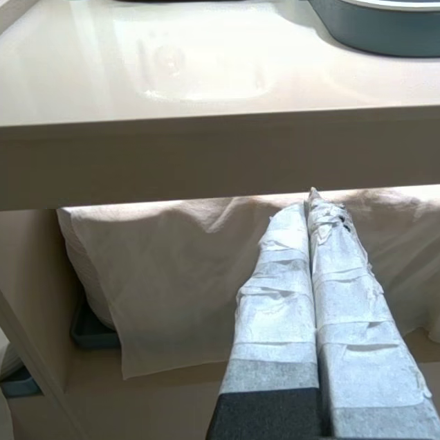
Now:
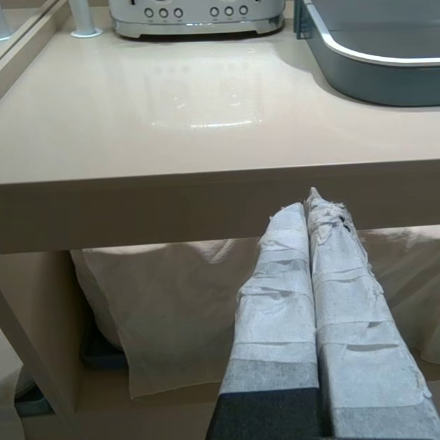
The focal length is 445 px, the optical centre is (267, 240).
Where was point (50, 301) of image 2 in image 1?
[38, 273]
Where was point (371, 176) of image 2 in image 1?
[380, 123]
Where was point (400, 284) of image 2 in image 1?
[407, 258]
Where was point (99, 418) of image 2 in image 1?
[91, 400]
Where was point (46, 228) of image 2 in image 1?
[26, 181]
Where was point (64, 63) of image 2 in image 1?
[53, 21]
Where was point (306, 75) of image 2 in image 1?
[309, 31]
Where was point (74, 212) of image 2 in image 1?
[57, 161]
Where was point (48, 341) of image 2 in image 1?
[34, 315]
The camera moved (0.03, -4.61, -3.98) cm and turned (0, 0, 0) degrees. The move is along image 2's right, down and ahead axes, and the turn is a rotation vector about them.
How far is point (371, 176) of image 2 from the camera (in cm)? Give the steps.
Same point in image 1: (380, 123)
Lens distortion: small
Without the rotation = (380, 123) rotated by (0, 0, 0) degrees = (380, 123)
Shift in y = 123 − 176 = -53 px
Pixels from centre = 123 − 240 = -117 px
Depth = (focal length × move down − pixels from centre × move ahead) ÷ shift = (445 × (-4.61) − (-117) × (-3.98)) ÷ (-53) = (-2051.45 − 465.66) ÷ (-53) = -2517.11 ÷ (-53) = 47.5 cm
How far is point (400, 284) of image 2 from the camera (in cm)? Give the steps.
Same point in image 1: (407, 258)
Lens distortion: small
Without the rotation = (407, 258) rotated by (0, 0, 0) degrees = (407, 258)
Shift in y = 258 − 284 = -26 px
Pixels from centre = 258 − 240 = 18 px
Depth = (focal length × move down − pixels from centre × move ahead) ÷ shift = (445 × (-4.61) − 18 × (-3.98)) ÷ (-26) = (-2051.45 − (-71.64)) ÷ (-26) = -1979.81 ÷ (-26) = 76.1 cm
